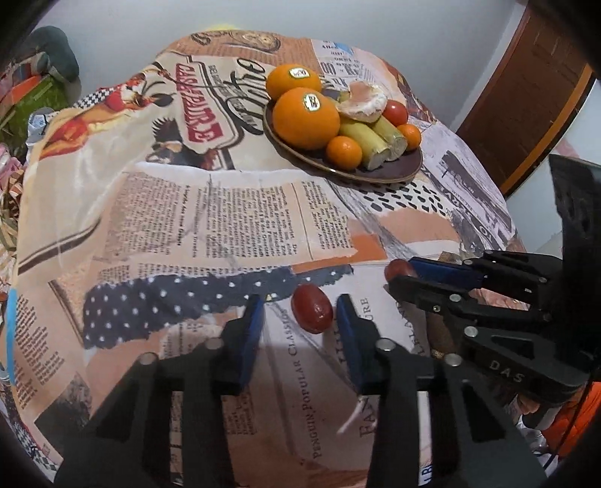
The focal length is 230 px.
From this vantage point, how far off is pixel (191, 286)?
0.120m
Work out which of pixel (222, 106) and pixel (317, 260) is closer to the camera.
pixel (317, 260)
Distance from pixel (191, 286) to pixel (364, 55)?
0.655m
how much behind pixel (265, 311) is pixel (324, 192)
0.068m
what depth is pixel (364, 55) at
0.446m
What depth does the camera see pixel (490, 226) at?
0.249m
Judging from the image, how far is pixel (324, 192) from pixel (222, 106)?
0.176m
